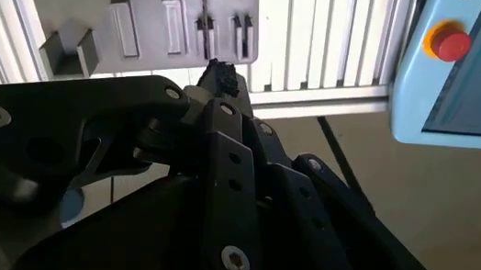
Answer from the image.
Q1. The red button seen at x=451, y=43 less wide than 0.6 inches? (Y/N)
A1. N

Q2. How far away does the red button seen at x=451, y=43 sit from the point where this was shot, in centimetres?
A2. About 31.9 centimetres

